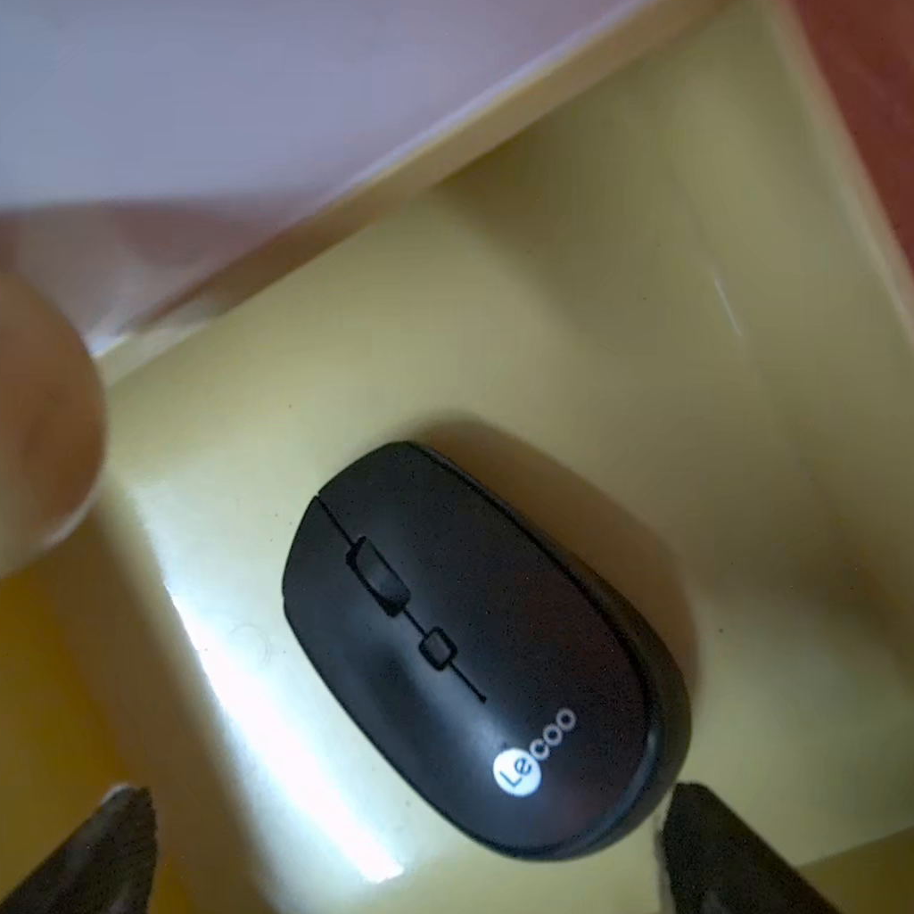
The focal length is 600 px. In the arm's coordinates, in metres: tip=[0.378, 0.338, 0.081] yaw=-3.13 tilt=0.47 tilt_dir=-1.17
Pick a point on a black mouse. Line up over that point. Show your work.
Black mouse: at (474, 653)
Spot straight below the gripper: (444, 742)
Error right in the image: about 0.006 m
Error up in the image: about 0.018 m
Image right, in the arm's axes = (cos(yaw), sin(yaw)) = (cos(-3.13), sin(-3.13)) = (-1.000, -0.012)
Image up, in the arm's axes = (-sin(yaw), cos(yaw)) = (0.012, -1.000)
Move = error right * image right + error up * image up = 0.006 * (-1.000, -0.012) + 0.018 * (0.012, -1.000) = (-0.006, -0.018) m
Target = tip + move = (0.378, 0.338) + (-0.006, -0.018) = (0.372, 0.320) m
Length of the move = sqrt((-0.006)^2 + (-0.018)^2) = 0.019 m
Lined up before moving (within 0.02 m)? 0.019 < 0.02, so yes
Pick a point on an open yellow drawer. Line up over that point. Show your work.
Open yellow drawer: at (767, 366)
Spot straight below the gripper: (444, 742)
Error right in the image: about 0.068 m
Error up in the image: about 0.074 m
Image right, in the arm's axes = (cos(yaw), sin(yaw)) = (cos(-3.13), sin(-3.13)) = (-1.000, -0.012)
Image up, in the arm's axes = (-sin(yaw), cos(yaw)) = (0.012, -1.000)
Move = error right * image right + error up * image up = 0.068 * (-1.000, -0.012) + 0.074 * (0.012, -1.000) = (-0.067, -0.075) m
Target = tip + move = (0.378, 0.338) + (-0.067, -0.075) = (0.311, 0.263) m
Length of the move = sqrt((-0.067)^2 + (-0.075)^2) = 0.101 m
Lined up before moving (within 0.02 m)? 0.101 >= 0.02, so no
